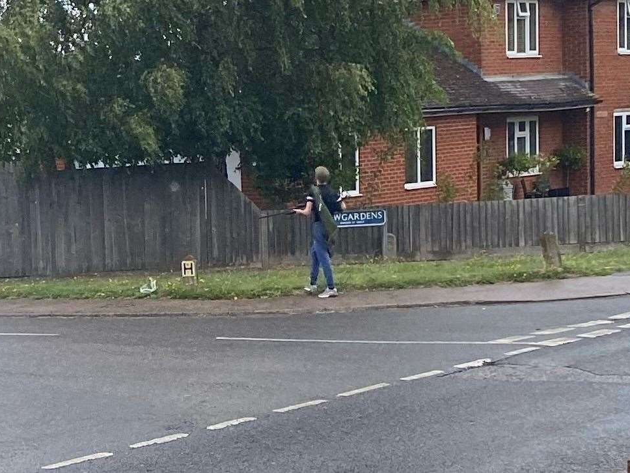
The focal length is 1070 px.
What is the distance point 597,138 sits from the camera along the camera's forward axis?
31058mm

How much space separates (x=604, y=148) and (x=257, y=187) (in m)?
13.9

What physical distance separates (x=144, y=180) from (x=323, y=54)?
4151 millimetres

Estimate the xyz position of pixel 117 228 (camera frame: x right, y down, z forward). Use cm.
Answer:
(-373, -15, 2020)

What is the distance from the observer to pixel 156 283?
1759cm

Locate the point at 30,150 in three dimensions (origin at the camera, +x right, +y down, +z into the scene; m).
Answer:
(-5.04, -1.53, 18.91)

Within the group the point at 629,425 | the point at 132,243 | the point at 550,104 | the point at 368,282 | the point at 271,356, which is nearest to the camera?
the point at 629,425

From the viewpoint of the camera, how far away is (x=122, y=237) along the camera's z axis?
66.3ft

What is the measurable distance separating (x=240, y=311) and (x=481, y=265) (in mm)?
5622

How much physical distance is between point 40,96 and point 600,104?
59.6 ft

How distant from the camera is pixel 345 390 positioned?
368 inches

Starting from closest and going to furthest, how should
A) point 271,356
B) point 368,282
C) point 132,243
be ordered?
point 271,356
point 368,282
point 132,243

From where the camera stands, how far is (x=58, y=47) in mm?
18212

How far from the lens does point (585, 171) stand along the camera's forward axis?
3088 cm

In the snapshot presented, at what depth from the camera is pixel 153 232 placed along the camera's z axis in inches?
798

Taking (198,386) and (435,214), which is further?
(435,214)

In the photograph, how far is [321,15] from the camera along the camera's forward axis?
18.8 m

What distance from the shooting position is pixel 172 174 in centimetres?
2024

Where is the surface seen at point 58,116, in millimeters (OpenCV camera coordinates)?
(-4405, -2060, 18337)

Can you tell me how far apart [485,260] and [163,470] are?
1347 centimetres

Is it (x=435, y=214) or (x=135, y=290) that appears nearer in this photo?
(x=135, y=290)

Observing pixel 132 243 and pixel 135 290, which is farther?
pixel 132 243

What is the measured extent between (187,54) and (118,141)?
193cm
